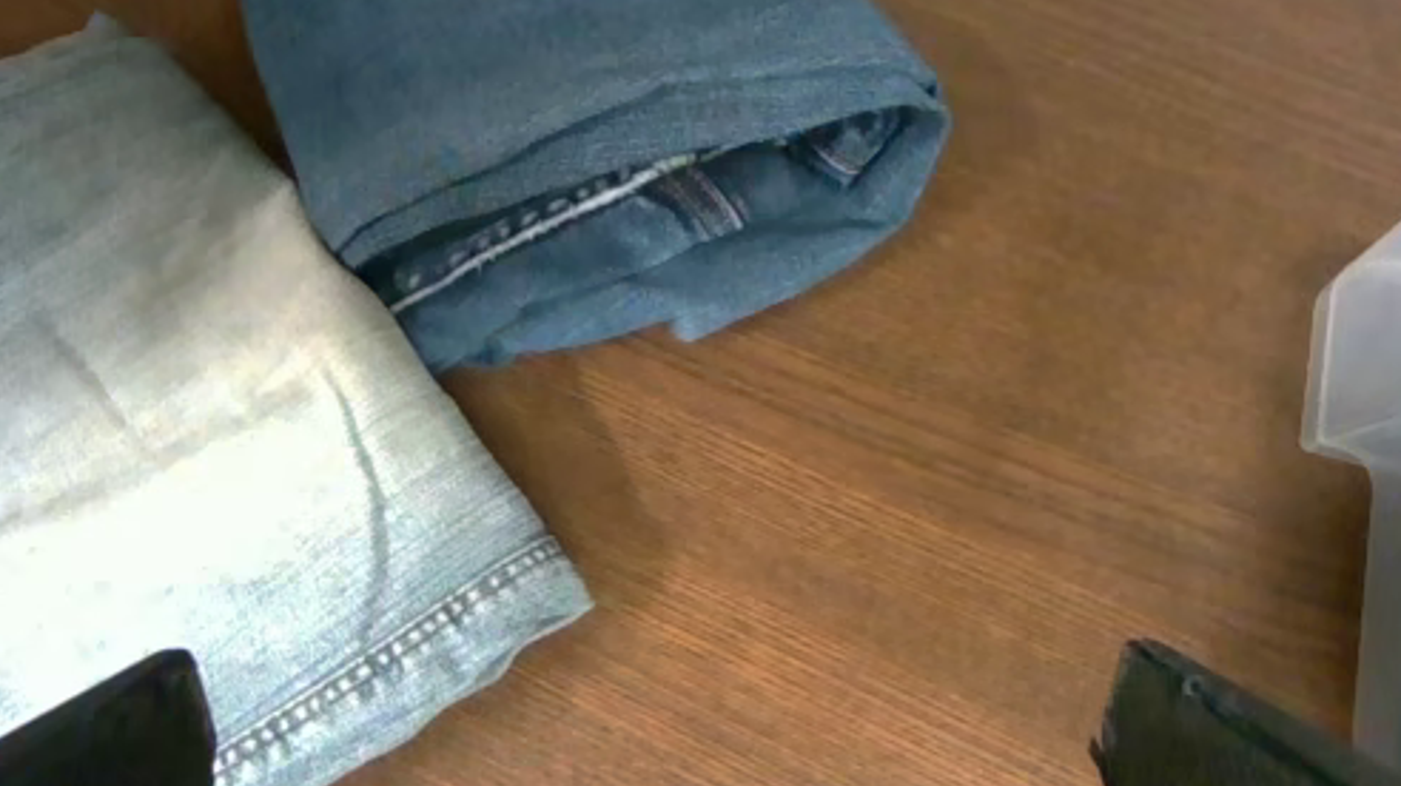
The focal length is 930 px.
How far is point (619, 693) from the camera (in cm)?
27.1
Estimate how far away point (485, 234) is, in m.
0.273
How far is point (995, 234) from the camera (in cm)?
31.7
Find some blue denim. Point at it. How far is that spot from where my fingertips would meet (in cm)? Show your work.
Where the fingertips would meet: pixel (655, 697), depth ≈ 9.5 cm
Blue denim: pixel (610, 109), depth ≈ 26.3 cm
Forward = object depth - fingertip depth = 26.3 - 9.5 = 16.8 cm
Right of the fingertips ≈ -1.5 cm
Down from the fingertips ≈ -10.8 cm
Straight-line distance = √(forward² + right² + down²) = √(16.8² + (-1.5)² + (-10.8)²) = 20.0 cm
